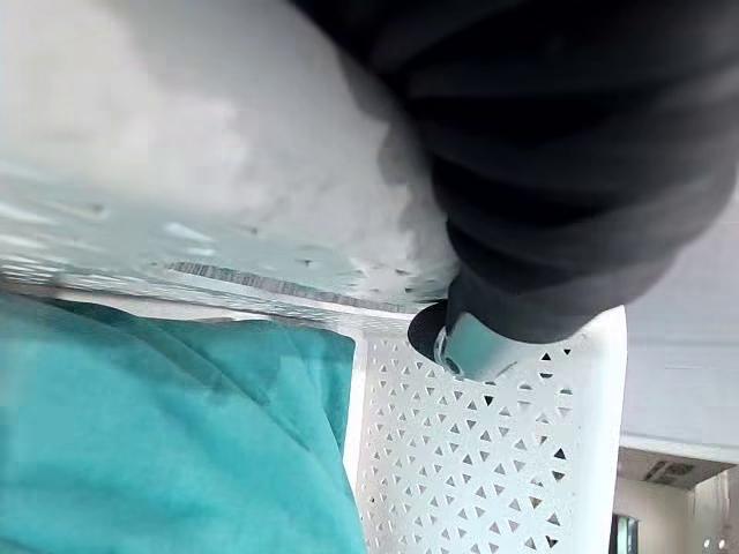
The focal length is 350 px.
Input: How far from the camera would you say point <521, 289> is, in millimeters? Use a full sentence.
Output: Looking through the camera, point <521, 289> is about 60 mm away.
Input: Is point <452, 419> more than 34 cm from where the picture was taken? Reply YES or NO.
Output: NO
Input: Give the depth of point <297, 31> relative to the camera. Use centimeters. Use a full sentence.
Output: In camera coordinates, point <297, 31> has a depth of 4.1 cm.
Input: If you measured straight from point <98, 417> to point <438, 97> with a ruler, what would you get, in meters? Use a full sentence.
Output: Going straight from point <98, 417> to point <438, 97> covers 0.126 m.
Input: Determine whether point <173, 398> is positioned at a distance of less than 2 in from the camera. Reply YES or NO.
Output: NO
